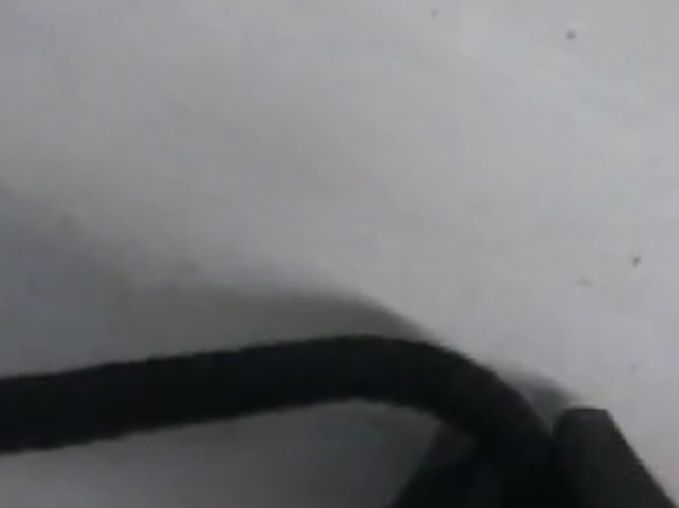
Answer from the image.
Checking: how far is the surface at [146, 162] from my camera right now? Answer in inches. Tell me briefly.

The distance between the lens and the surface at [146, 162] is 5 inches.

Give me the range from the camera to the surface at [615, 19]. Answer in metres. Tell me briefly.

The surface at [615, 19] has a depth from the camera of 0.13 metres.

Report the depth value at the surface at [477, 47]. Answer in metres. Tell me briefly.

The distance between the lens and the surface at [477, 47] is 0.13 metres.

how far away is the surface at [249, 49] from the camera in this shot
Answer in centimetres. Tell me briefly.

The z-distance from the camera to the surface at [249, 49] is 12 centimetres.

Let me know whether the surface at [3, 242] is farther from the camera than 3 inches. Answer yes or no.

yes

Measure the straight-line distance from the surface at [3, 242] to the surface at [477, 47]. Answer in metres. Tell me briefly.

A string stretched from the surface at [3, 242] to the surface at [477, 47] would measure 0.05 metres.

